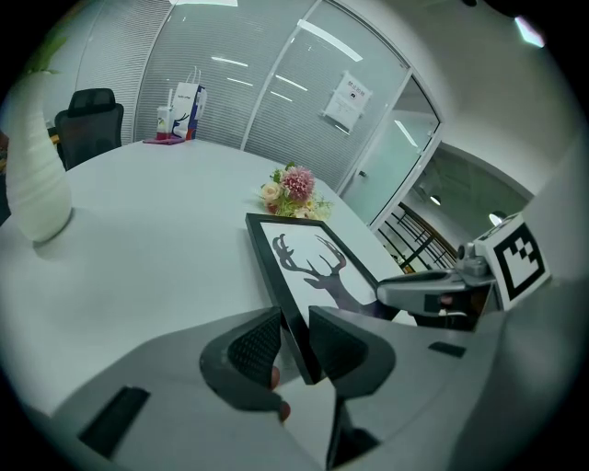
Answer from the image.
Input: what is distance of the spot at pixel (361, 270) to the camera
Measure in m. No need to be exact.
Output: roughly 0.18 metres
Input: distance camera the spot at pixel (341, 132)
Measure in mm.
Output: roughly 1086 millimetres
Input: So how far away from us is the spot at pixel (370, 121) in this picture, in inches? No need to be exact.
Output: roughly 41 inches
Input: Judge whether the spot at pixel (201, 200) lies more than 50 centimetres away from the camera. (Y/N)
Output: N
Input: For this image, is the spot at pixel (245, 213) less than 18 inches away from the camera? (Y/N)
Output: Y
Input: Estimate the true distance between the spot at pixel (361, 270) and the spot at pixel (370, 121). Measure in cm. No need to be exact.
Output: roughly 159 centimetres
